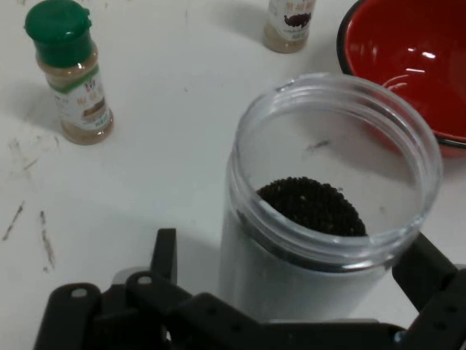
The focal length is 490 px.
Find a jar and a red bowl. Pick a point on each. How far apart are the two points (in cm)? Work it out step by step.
Jar: at (339, 131), depth ~ 17.8 cm
Red bowl: at (401, 40), depth ~ 39.2 cm
Offset in the image plane ~ 14.2 cm
Depth offset = 39.2 - 17.8 = 21.4 cm
Straight-line distance = sqrt(offset in the image plane**2 + depth offset**2) = sqrt(14.2**2 + 21.4**2) = 25.7 cm
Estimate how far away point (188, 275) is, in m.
0.315
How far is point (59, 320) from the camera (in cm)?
11.8
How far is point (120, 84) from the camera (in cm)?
39.7
